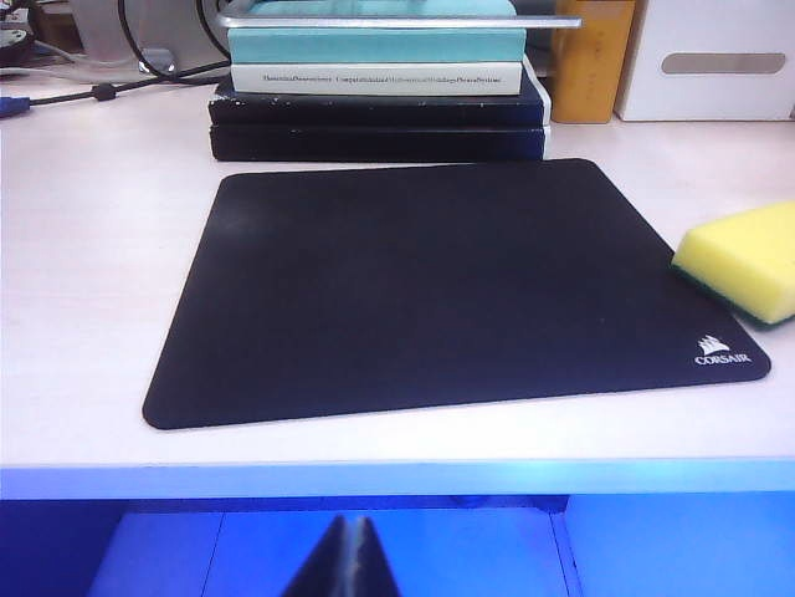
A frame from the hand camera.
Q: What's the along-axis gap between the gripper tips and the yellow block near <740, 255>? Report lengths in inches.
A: About 9.1 in.
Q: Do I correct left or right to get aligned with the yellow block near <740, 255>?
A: Right.
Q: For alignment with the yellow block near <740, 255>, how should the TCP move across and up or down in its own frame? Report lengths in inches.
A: Right: 7.7 in, down: 2.1 in.
